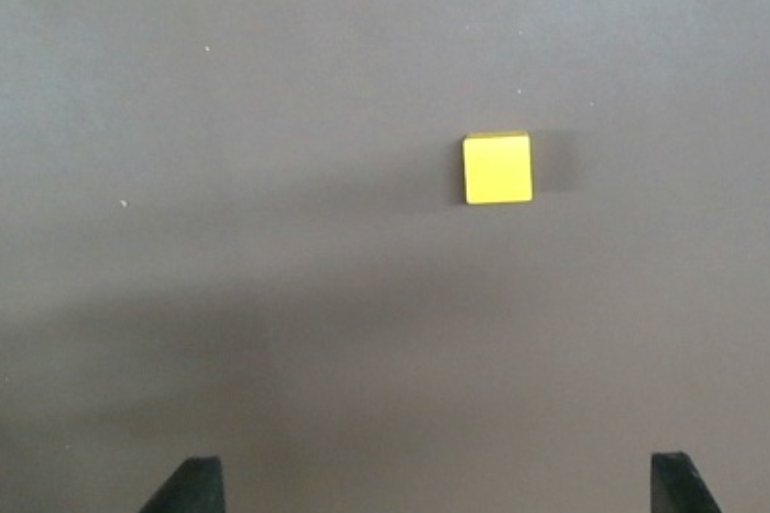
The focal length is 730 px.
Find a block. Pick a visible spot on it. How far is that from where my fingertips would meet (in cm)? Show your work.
Where the fingertips would meet: at (438, 467), depth ≈ 16.4 cm
Block: at (495, 154), depth ≈ 54.5 cm
Ahead = object depth − fingertip depth = 54.5 − 16.4 = 38.1 cm
Right of the fingertips ≈ 1.8 cm
Down from the fingertips ≈ -9.6 cm
Straight-line distance = √(ahead² + right² + down²) = √(38.1² + 1.8² + (-9.6)²) = 39.3 cm
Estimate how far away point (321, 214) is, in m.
0.608
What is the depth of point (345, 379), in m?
0.634
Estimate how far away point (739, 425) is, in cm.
62.9
